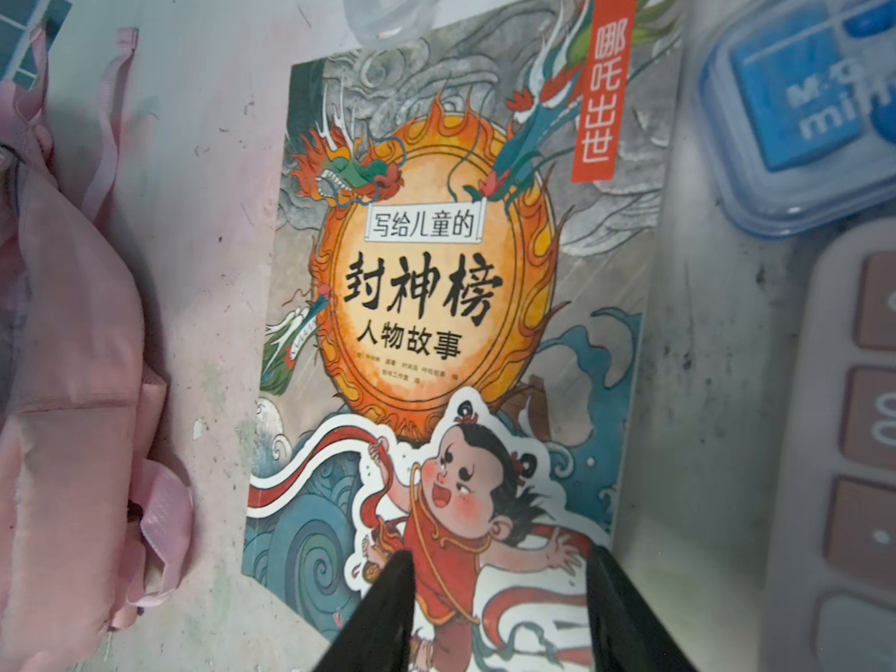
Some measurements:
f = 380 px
Trimming one side off the image so that the bag at [54, 390] stays in, which side goes, the right or left?
right

If the bag at [54, 390] were knocked straight sideways toward the farther of the photo's left and right edges, which edge would it head for, left or right?
right

